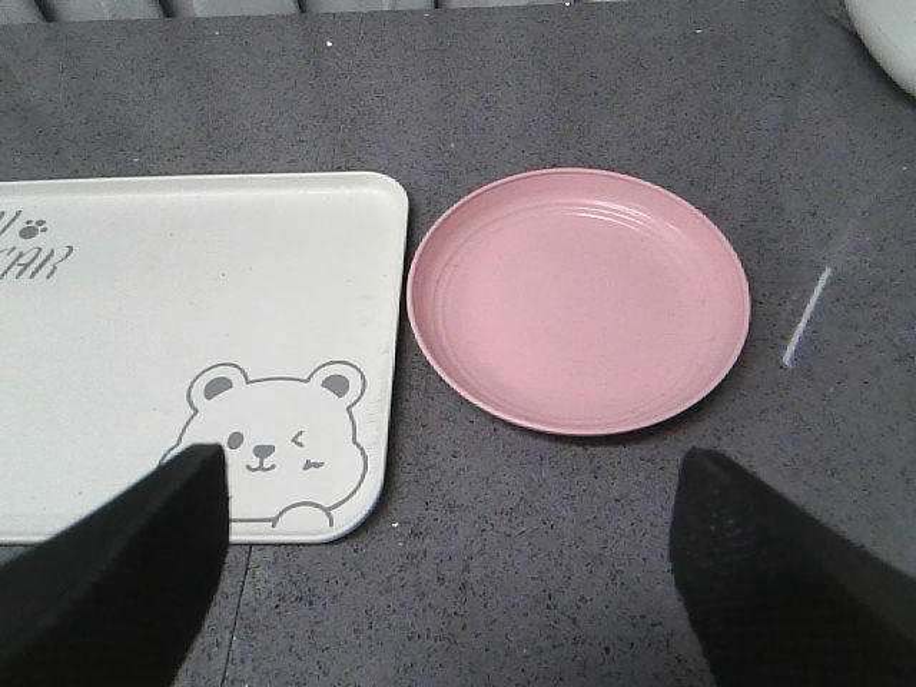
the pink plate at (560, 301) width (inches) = 7.7
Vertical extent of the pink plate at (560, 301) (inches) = 1.1
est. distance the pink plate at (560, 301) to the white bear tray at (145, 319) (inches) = 10.4
